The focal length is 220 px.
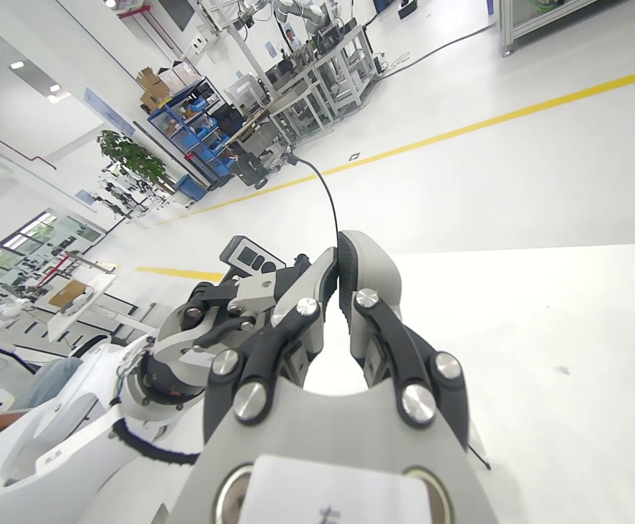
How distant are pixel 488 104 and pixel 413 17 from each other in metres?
4.380

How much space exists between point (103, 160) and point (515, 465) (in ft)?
24.486

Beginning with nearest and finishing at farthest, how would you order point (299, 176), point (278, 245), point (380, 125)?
point (278, 245)
point (380, 125)
point (299, 176)

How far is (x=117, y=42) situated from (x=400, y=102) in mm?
5098

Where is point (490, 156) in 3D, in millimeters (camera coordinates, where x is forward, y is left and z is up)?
(1497, -1042, 600)

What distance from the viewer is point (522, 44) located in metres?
2.171

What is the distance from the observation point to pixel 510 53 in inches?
85.60

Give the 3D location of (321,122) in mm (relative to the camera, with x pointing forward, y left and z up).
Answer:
(3462, 246, 1921)

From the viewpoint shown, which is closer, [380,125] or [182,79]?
[380,125]

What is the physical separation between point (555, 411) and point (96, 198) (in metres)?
7.583

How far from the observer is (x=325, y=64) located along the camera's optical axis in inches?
129.90

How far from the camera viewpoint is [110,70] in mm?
3822

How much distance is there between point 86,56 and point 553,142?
6.383 m

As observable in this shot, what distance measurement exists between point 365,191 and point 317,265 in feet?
6.416

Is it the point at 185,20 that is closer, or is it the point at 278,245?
the point at 278,245

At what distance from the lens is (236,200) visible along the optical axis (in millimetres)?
3713

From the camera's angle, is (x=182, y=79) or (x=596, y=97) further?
(x=182, y=79)

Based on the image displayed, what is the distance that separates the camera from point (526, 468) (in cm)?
23.1

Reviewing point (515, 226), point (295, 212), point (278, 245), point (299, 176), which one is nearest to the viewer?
point (515, 226)

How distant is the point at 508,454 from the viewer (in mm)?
243

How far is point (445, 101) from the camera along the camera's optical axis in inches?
88.58

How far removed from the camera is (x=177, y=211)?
17.163 ft

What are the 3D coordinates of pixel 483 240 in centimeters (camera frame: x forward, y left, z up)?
(115.9, -77.2, 2.1)
